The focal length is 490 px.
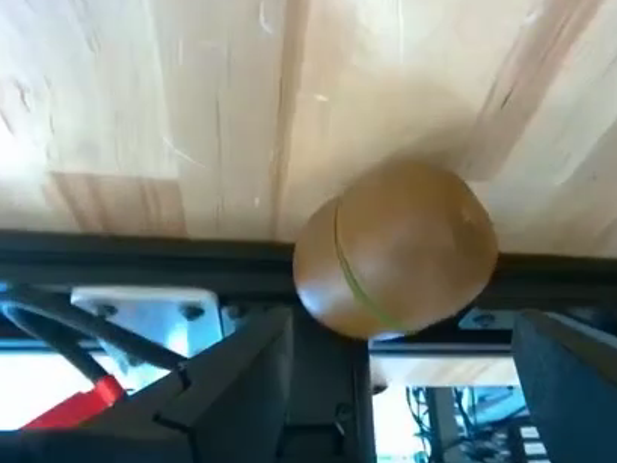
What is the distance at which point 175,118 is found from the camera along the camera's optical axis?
14.2 cm

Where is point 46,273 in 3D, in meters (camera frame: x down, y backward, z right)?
(0.015, -0.179, -0.091)

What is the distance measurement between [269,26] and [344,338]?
4.24 inches

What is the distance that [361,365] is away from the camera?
0.181 meters

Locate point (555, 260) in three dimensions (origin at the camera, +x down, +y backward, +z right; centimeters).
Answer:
(1.3, -20.5, 10.9)

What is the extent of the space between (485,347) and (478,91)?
146 mm

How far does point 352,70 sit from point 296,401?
0.348 ft

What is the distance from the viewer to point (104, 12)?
0.380 feet

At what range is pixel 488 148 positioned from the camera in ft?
0.497

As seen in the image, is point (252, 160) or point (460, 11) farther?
point (252, 160)

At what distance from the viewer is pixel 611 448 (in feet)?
0.217

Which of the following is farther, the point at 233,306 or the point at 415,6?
the point at 233,306

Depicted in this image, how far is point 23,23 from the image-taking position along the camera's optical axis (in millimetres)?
118

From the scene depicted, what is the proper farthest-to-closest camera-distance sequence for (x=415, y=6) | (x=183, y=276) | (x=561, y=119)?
(x=183, y=276) → (x=561, y=119) → (x=415, y=6)

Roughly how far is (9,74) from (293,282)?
105mm

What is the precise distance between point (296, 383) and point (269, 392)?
0.082 m

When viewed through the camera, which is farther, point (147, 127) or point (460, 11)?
point (147, 127)

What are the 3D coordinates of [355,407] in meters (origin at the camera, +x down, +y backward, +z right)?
(0.061, -0.167, 0.016)

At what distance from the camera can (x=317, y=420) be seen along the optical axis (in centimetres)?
16.3

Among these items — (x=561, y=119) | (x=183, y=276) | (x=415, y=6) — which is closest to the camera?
(x=415, y=6)

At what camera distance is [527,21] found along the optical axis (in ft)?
0.377

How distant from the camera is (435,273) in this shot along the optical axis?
0.130 meters
